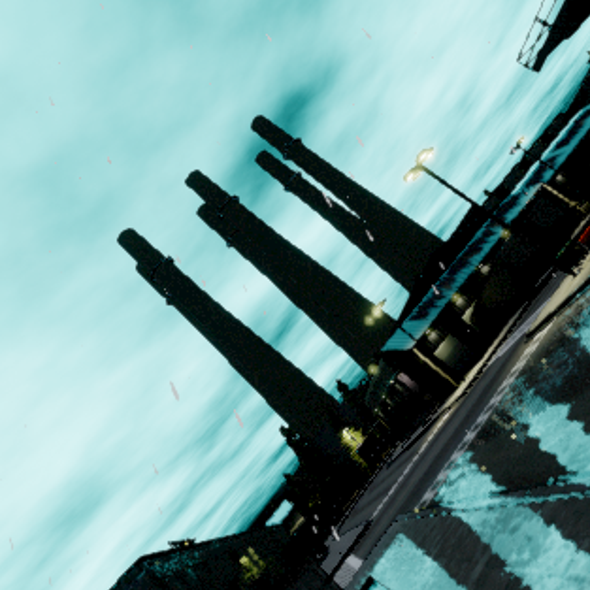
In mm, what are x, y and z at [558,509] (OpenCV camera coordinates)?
(4129, 3200, 9890)

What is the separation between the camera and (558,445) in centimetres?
1351

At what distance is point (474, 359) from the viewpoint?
63258 mm

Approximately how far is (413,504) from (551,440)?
17.5 meters

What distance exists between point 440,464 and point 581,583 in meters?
25.0

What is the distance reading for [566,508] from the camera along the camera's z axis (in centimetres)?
963

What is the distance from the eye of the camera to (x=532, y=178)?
7508 cm

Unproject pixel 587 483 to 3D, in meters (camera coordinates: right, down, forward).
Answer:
(4.37, 2.68, 9.38)

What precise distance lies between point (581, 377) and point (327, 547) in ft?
223

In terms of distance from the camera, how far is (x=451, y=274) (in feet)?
210

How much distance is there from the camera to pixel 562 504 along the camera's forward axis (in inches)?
390

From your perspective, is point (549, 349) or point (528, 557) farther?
point (549, 349)

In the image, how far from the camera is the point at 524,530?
10818 millimetres

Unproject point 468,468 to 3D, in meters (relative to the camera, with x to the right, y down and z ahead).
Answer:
(6.31, 5.93, 22.77)

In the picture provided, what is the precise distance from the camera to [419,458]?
4642cm

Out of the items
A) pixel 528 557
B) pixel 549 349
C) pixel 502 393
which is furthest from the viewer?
pixel 502 393

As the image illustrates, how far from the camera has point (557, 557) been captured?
8.74 meters

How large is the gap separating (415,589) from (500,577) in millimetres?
5994

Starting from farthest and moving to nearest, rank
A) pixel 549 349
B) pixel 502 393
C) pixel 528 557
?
pixel 502 393, pixel 549 349, pixel 528 557

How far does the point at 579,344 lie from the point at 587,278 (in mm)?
7701

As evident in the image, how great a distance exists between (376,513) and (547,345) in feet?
90.7

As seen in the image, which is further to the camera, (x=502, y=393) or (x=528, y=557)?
(x=502, y=393)
